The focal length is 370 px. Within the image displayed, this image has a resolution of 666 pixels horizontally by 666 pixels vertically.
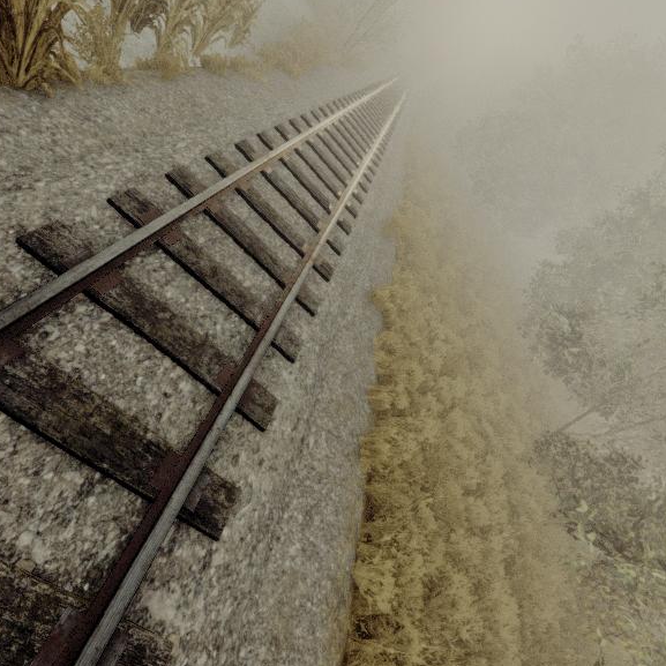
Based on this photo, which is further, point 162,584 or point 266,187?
point 266,187

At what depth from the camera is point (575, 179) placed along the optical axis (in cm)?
2889

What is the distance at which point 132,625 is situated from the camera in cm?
220

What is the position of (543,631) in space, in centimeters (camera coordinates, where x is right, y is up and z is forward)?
(369, -523, 664)

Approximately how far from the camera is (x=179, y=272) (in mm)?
3795

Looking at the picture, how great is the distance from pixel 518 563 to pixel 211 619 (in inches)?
235

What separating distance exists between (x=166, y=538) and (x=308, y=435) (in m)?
1.86

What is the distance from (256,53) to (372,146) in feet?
15.1

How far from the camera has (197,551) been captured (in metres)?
2.68

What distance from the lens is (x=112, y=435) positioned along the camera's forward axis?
2585 millimetres

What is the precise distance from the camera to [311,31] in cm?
1617

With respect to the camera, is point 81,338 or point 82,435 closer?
point 82,435

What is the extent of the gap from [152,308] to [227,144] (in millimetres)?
3712

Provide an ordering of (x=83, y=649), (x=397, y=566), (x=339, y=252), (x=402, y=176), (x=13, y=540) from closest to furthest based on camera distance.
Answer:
(x=83, y=649) → (x=13, y=540) → (x=397, y=566) → (x=339, y=252) → (x=402, y=176)

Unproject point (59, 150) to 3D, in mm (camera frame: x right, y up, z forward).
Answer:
(-2706, 1812, 3625)

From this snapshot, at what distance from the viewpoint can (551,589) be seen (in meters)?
6.72

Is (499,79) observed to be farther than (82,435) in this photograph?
Yes

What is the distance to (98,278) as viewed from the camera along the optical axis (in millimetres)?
3035

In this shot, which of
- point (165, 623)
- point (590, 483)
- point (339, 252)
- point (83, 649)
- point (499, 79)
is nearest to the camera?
point (83, 649)

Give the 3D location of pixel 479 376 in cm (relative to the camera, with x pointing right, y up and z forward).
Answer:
(447, -132, 1125)

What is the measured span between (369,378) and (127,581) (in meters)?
4.14

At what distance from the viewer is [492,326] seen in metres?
14.2
